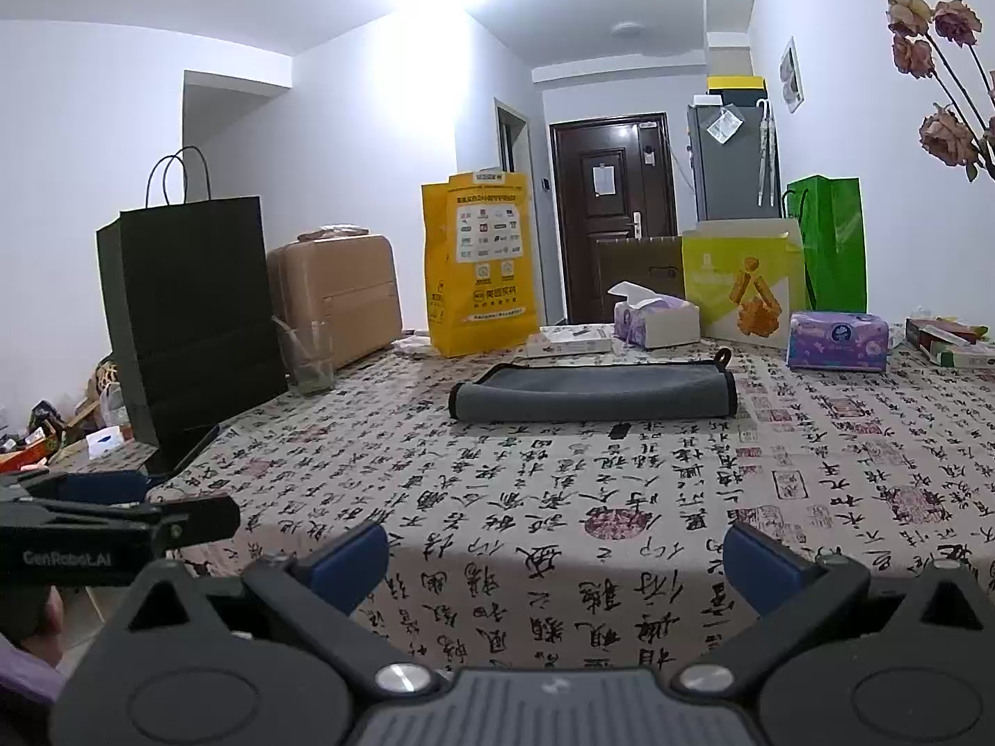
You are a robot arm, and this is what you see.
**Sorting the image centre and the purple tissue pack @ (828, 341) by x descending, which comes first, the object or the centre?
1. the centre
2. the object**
2

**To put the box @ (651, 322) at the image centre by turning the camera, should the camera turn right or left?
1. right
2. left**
1

